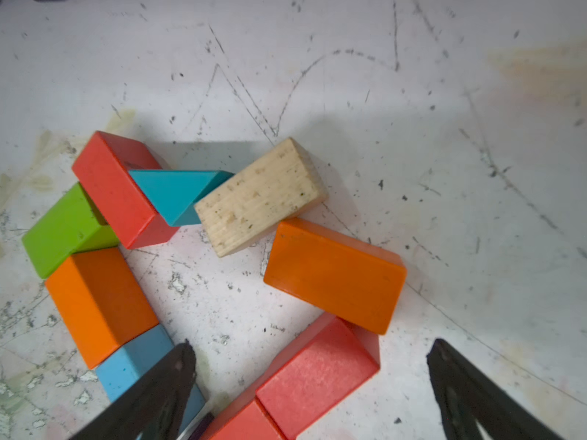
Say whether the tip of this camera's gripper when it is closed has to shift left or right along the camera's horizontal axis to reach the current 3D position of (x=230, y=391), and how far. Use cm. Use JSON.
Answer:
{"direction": "left", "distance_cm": 4.7}

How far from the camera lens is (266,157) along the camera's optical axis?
0.116 m

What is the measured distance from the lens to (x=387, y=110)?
0.125 m

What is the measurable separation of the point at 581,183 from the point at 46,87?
1.107ft

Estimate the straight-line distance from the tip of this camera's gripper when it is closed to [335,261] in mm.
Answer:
37

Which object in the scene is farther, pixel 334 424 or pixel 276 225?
pixel 334 424

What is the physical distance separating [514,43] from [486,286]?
108 millimetres

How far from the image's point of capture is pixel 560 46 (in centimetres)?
10.2

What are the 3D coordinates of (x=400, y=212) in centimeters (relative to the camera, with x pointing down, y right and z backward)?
(-0.3, 5.6, -12.6)

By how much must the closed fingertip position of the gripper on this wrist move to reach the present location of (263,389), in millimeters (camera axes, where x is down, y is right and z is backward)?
(30, -21, -31)

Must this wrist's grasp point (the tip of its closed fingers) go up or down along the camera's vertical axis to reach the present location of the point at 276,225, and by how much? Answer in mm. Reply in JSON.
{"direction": "up", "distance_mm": 47}

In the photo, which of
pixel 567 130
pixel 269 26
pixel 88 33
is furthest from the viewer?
pixel 88 33

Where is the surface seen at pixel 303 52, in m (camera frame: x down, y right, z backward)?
(-0.087, 0.006, -0.137)

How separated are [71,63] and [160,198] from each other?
0.142 m

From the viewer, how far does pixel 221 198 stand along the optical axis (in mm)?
124

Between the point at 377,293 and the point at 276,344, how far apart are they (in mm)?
78

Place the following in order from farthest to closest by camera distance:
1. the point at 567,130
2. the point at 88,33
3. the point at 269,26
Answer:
the point at 88,33, the point at 269,26, the point at 567,130

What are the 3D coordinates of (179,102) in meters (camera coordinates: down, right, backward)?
(-0.070, -0.073, -0.163)

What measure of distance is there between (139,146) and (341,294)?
15.2cm

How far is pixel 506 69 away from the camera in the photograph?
109 mm

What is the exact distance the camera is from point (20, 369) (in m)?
0.222

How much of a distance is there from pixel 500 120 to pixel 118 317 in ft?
0.761

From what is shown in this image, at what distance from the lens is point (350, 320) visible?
0.358 ft

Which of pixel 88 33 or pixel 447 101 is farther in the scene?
pixel 88 33

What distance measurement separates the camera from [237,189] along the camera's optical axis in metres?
0.121

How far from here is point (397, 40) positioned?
4.81 inches
